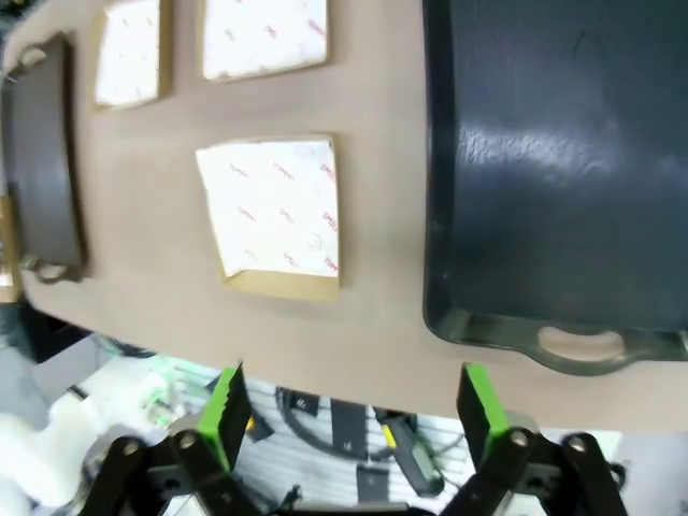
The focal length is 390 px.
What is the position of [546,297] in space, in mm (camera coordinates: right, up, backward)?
(171, -26, -300)

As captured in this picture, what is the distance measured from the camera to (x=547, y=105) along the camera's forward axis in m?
0.252

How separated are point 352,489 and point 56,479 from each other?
1.860 feet

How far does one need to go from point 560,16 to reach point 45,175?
27.69 inches

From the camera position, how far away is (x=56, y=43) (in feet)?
1.284

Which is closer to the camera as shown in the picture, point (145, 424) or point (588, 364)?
point (588, 364)

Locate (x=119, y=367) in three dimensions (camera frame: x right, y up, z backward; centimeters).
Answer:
(-47.0, -20.9, -70.1)

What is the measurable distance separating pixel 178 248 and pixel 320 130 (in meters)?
0.223

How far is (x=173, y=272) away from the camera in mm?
444

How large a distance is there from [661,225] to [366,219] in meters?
0.261

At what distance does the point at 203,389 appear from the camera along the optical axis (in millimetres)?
708

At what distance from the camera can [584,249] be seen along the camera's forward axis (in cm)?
27.6

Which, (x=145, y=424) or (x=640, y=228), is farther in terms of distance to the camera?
(x=145, y=424)

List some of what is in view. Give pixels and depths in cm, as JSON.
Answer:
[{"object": "black tray", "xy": [559, 161], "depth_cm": 26.2}]

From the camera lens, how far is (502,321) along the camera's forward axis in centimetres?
31.7

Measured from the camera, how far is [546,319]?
0.306 meters

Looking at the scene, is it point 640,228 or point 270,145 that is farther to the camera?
point 270,145

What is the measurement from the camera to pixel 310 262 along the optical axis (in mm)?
373
